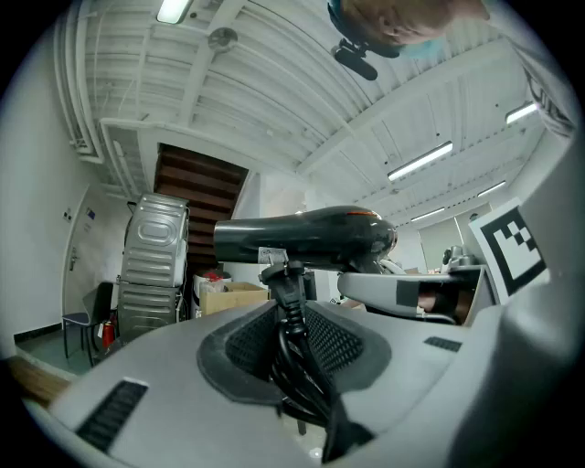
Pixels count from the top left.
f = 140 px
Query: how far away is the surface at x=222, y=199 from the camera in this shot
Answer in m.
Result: 2.074 m
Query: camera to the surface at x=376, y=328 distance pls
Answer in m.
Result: 0.057 m
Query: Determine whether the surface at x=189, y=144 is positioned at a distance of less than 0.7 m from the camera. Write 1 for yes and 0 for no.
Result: 0
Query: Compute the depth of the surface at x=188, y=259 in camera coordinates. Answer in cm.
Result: 236.4 cm
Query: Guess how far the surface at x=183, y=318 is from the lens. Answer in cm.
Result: 97.9 cm
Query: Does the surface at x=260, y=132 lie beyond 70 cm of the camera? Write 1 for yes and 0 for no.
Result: 1
